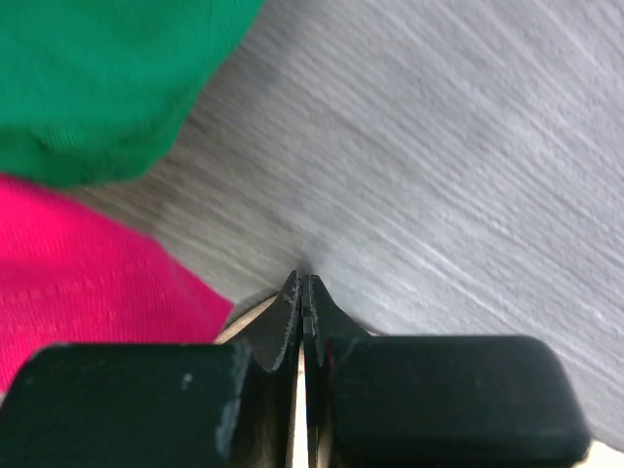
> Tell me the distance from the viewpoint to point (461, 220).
About 159 mm.
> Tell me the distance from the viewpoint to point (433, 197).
About 153 mm.
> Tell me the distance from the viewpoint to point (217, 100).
About 128 mm.
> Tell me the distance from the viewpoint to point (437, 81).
About 139 mm.
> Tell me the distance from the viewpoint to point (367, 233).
About 153 mm.
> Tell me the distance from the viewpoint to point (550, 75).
About 146 mm.
